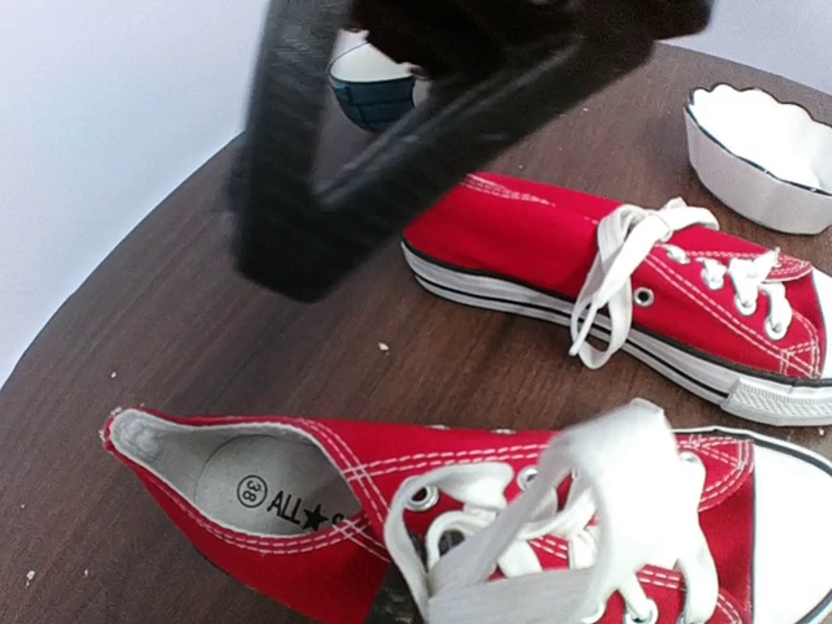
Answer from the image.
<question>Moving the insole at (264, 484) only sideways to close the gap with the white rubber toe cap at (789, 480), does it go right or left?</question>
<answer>right</answer>
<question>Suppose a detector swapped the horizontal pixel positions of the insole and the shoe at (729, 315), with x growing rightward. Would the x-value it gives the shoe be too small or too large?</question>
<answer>too small</answer>
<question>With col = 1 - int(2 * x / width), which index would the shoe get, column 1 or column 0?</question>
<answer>column 0</answer>
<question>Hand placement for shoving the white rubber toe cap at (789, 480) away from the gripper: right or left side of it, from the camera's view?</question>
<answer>left</answer>
